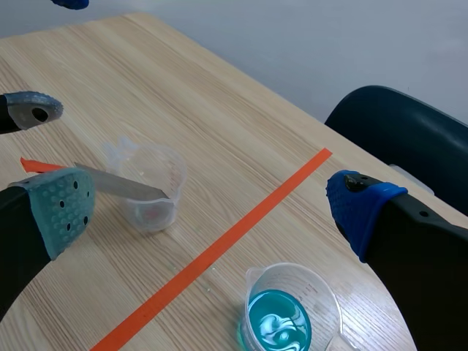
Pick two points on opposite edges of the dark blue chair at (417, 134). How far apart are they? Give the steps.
Real size ≈ 13.2 cm
Edge pixels: (398, 165), (435, 108)
Size in pixels = √((435 − 398)² + (165 − 108)²) = 68 px
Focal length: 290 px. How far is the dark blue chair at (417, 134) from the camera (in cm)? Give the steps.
Distance from the camera = focal length × real size ÷ size in pixels = 290 × 13.2 ÷ 68 = 56.3 cm
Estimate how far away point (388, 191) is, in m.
0.085
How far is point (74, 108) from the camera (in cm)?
52.0
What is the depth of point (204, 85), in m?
0.632
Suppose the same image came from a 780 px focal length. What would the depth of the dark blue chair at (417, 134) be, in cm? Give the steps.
Distance from the camera = focal length × real size ÷ size in pixels = 780 × 13.2 ÷ 68 = 151.4 cm
